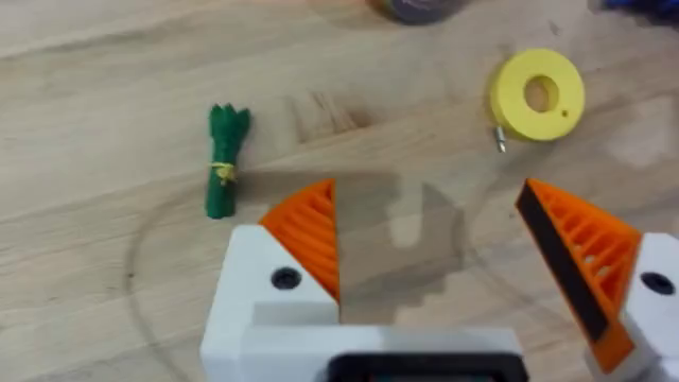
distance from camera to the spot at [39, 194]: 34.3 cm
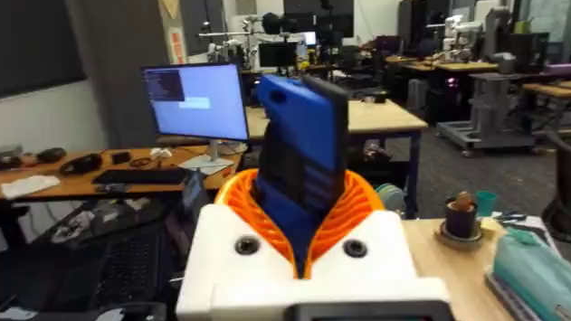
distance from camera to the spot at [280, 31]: 596.8 cm
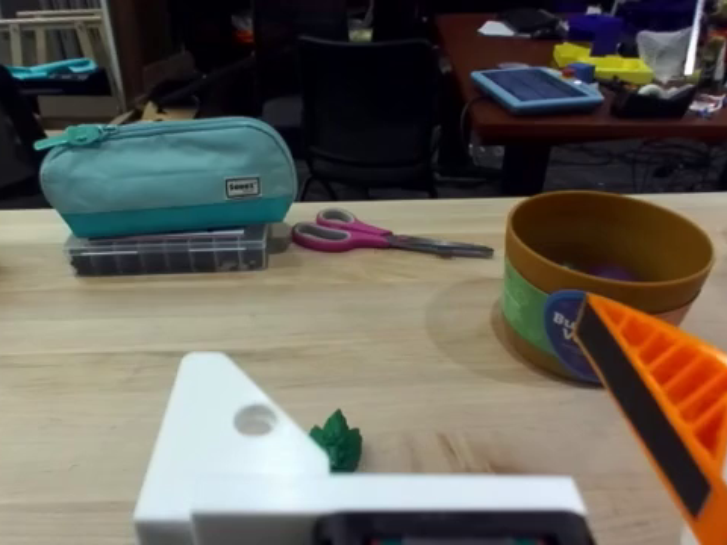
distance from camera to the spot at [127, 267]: 52.4 cm
